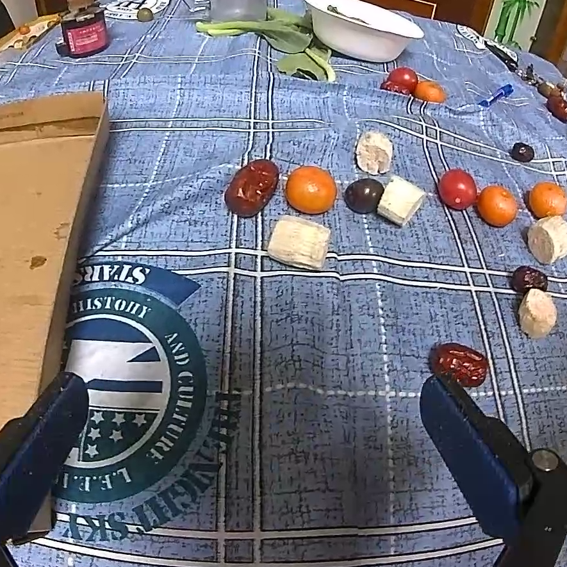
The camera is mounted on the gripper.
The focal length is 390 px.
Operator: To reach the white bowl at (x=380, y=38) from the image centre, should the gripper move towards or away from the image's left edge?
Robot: away from
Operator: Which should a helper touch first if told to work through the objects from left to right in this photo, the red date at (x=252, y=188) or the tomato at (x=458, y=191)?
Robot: the red date
